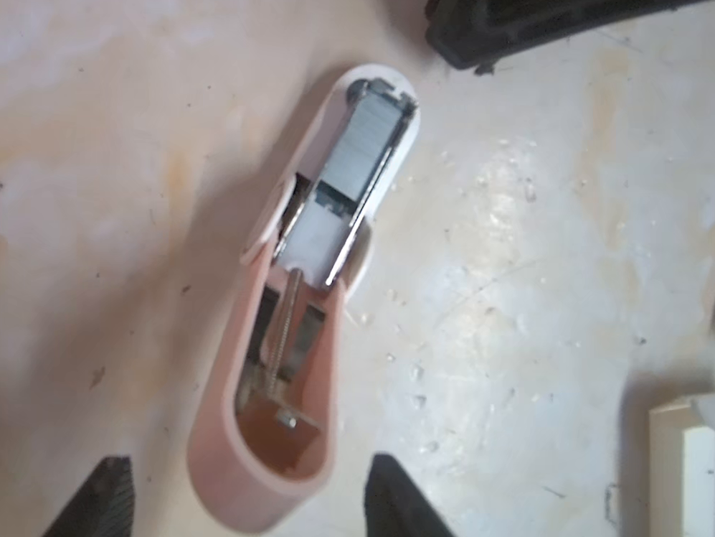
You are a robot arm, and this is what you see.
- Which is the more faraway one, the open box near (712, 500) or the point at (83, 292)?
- the open box near (712, 500)
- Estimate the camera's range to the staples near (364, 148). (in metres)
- 0.14 metres
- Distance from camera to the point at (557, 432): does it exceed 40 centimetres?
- nope
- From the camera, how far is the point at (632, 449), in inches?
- 7 inches
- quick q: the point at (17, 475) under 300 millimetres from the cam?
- yep
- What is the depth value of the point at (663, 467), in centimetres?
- 18 centimetres
